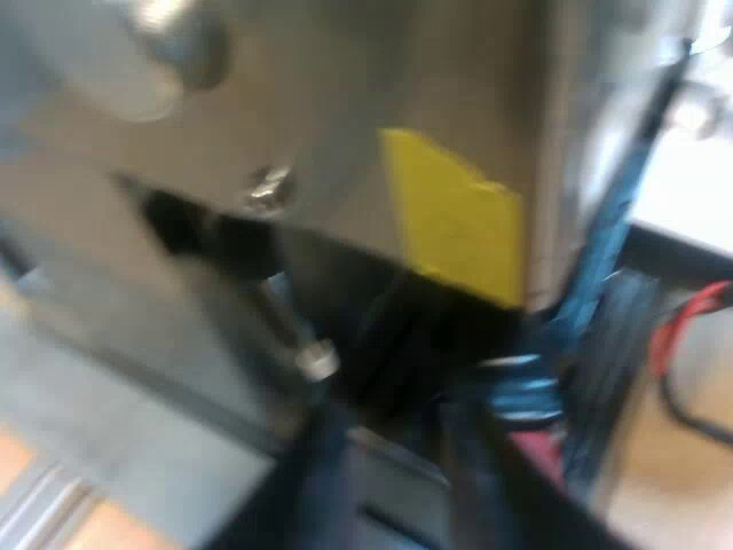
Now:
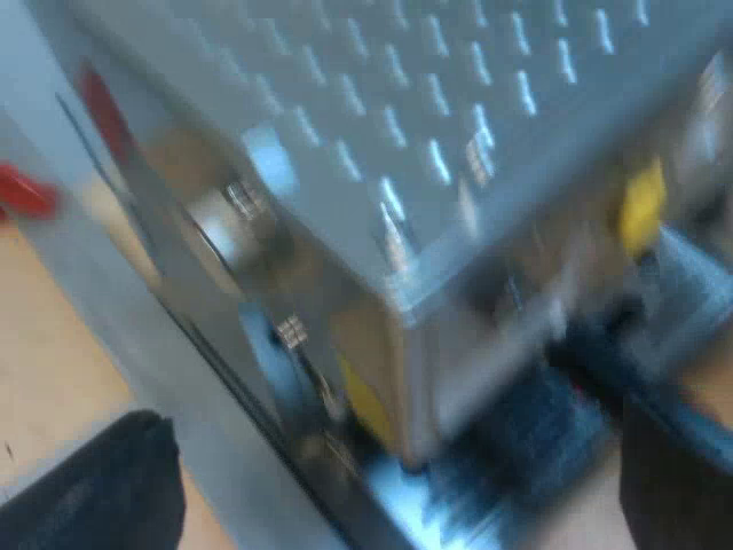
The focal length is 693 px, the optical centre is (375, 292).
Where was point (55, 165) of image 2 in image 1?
out of view
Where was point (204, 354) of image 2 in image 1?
[124, 386]
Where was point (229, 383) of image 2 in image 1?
[171, 411]
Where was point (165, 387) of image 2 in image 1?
[81, 444]
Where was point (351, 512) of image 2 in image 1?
[393, 521]
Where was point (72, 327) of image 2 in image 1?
out of view
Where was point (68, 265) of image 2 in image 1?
out of view
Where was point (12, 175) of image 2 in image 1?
out of view
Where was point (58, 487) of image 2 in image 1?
on the gripper
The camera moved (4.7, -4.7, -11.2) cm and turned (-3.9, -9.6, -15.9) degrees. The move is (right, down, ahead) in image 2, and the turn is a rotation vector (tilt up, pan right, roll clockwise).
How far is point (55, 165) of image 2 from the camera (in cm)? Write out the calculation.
Same point in image 1: out of view, so can't triangulate
Depth by eye ≈ 60.7 cm
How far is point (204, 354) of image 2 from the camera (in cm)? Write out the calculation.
Same point in image 1: (124, 386)
Lens distortion: small
With the camera's turn undone = (124, 386) rotated by (3.9, 9.6, 15.9) degrees = (240, 283)
Shift in y = 283 - 354 = -71 px
Pixels from centre = 283 - 292 = -9 px
Depth = (focal length * move down - pixels from centre * move ahead) / shift = (693 * (-4.7) - (-9) * (-11.2)) / (-71) = (-3257.1 - 100.8) / (-71) = -3357.9 / (-71) = 47.3 cm
